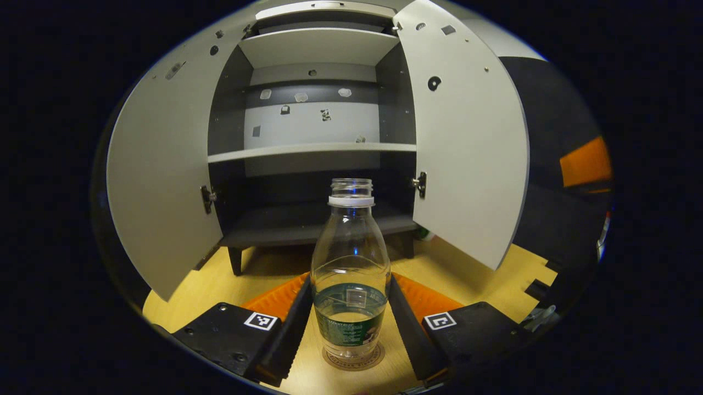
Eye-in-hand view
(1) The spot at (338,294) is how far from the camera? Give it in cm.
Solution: Approx. 9.9 centimeters
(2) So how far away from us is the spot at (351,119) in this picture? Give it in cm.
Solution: Approx. 57.2 centimeters
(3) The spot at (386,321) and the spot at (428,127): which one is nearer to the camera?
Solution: The spot at (386,321)
